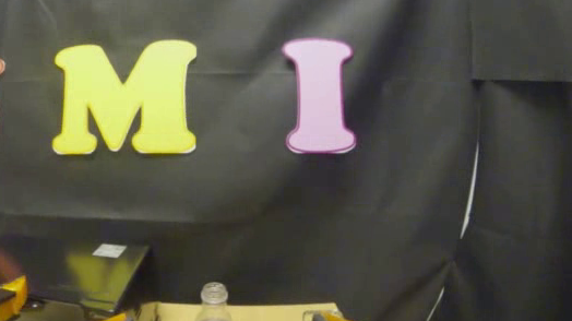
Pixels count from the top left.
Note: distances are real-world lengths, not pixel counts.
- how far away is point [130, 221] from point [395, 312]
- Straight line: 31.9 inches.
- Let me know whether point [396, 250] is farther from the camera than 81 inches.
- Nope.
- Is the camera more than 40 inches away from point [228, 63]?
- Nope.
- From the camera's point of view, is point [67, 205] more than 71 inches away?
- Nope.
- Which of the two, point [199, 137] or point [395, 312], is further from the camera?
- My answer is point [395, 312].
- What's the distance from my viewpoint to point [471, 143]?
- The depth is 33.7 inches.
